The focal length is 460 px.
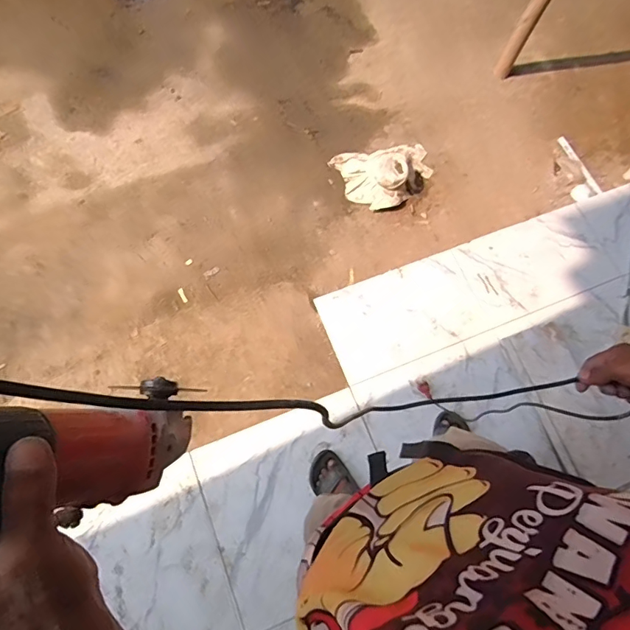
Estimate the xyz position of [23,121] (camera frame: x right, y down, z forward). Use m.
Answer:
(-1.258, -0.833, 1.995)

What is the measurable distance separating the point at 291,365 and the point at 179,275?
2.062 feet

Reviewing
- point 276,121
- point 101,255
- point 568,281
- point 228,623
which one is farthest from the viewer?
point 276,121

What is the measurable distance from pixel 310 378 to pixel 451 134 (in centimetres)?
128.4

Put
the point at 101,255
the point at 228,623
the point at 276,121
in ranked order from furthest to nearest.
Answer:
1. the point at 276,121
2. the point at 101,255
3. the point at 228,623

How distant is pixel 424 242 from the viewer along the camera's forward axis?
6.071ft

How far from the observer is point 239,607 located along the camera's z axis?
48.39 inches

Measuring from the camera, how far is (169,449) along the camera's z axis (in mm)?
349

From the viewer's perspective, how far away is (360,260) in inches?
71.51

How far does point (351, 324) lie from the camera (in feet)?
4.79

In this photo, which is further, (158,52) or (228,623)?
(158,52)

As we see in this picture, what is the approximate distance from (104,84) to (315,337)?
1572mm

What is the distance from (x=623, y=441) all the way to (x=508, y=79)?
1.64 m

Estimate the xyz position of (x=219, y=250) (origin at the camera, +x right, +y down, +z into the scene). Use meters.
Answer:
(-0.379, -0.257, 1.820)

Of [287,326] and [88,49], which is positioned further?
[88,49]

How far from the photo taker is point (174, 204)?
186.9cm

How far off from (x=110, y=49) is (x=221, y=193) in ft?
3.15

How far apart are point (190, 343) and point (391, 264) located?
83.4 centimetres

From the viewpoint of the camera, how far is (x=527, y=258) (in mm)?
1567

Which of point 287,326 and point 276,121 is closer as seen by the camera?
point 287,326

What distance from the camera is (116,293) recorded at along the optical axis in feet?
5.75

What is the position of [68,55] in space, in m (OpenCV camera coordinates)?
(-1.136, -1.198, 2.131)

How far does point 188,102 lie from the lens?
2041 mm
